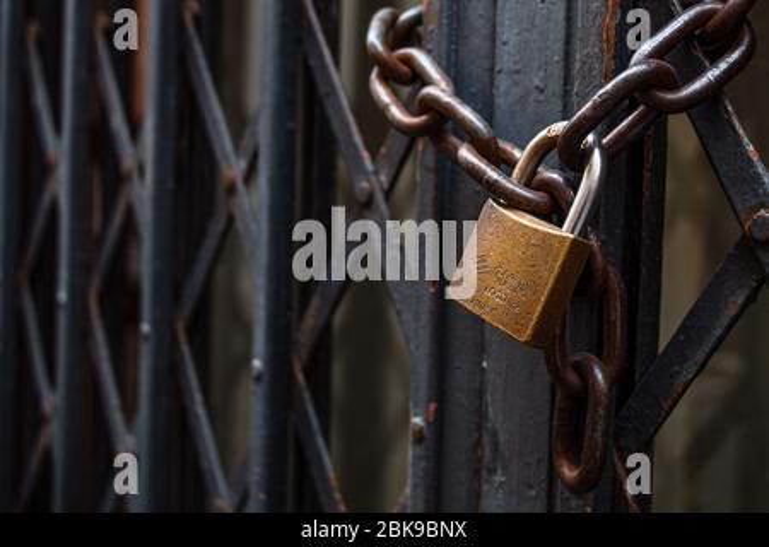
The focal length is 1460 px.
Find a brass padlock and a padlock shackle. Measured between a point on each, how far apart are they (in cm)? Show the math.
Brass padlock: pixel (528, 253), depth ≈ 51.8 cm
Padlock shackle: pixel (588, 175), depth ≈ 52.6 cm
Gap across the image ≈ 3.6 cm
Depth gap = 52.6 - 51.8 = 0.8 cm
Straight-line distance = sqrt(gap across the image^2 + depth gap^2) = sqrt(3.6^2 + 0.8^2) = 3.7 cm
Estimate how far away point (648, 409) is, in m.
0.598
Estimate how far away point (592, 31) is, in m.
0.603
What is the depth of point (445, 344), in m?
0.677
